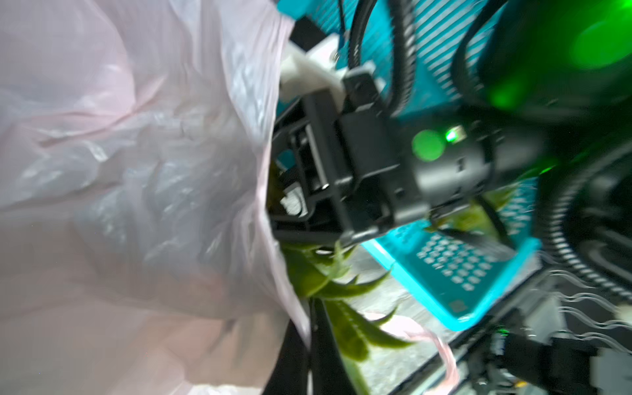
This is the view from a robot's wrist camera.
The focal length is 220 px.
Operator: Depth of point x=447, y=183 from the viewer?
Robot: The camera is 119 mm from point x=447, y=183.
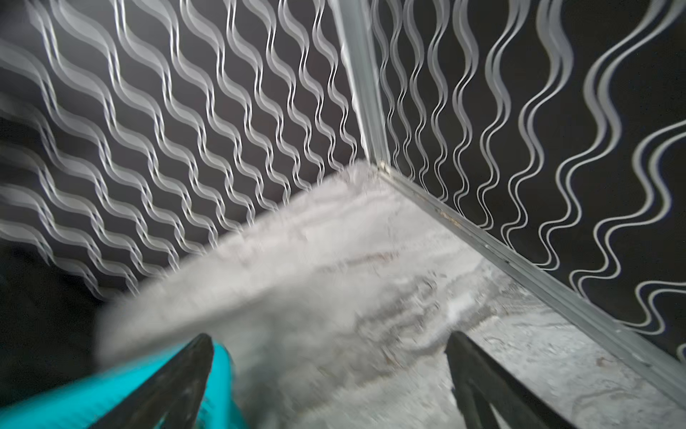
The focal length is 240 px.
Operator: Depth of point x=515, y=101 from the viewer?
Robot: The camera is 222 mm from point x=515, y=101.
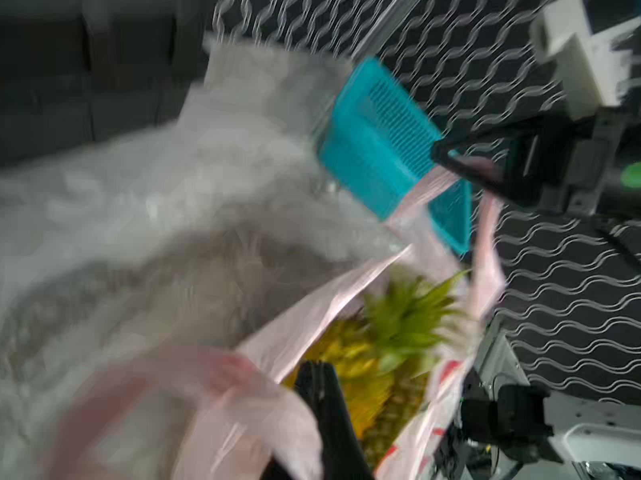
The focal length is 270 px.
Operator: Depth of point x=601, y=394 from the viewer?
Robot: The camera is 601 mm from point x=601, y=394.
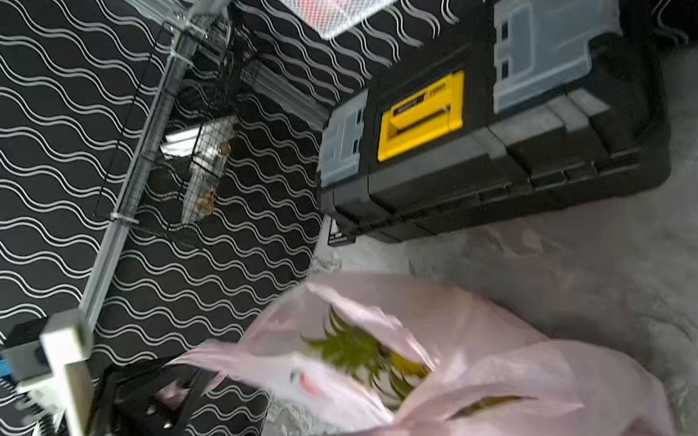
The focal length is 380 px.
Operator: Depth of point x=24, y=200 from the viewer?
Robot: The camera is 552 mm from point x=24, y=200.
